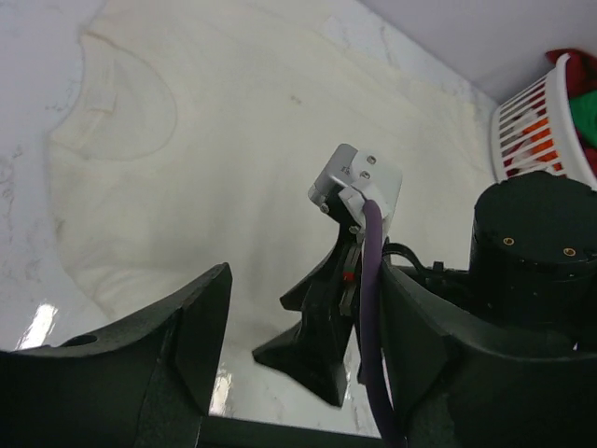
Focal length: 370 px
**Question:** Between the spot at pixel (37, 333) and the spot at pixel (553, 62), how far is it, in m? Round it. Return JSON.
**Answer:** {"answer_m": 0.91}

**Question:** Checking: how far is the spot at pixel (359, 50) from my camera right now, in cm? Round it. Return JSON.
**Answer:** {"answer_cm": 63}

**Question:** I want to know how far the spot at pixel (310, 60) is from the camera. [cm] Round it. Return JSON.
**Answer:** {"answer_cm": 56}

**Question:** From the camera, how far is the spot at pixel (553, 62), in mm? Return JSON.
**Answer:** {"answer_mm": 702}

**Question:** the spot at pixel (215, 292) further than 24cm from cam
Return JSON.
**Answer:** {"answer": false}

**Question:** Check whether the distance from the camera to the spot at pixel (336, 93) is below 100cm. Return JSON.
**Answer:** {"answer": true}

